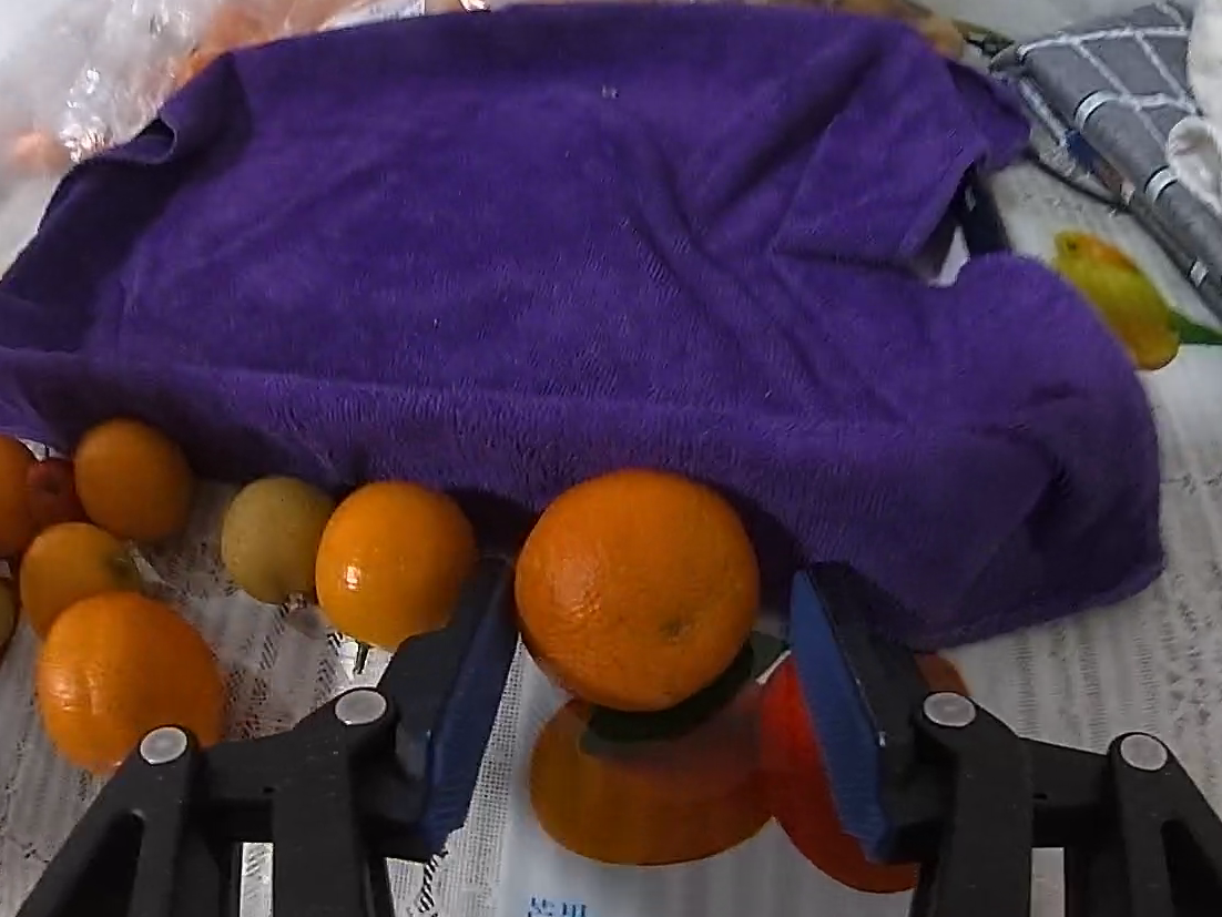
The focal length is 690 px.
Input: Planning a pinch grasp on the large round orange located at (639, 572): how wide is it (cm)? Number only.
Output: 3.9
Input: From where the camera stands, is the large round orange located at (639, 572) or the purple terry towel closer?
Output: large round orange
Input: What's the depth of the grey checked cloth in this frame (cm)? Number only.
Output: 19.8
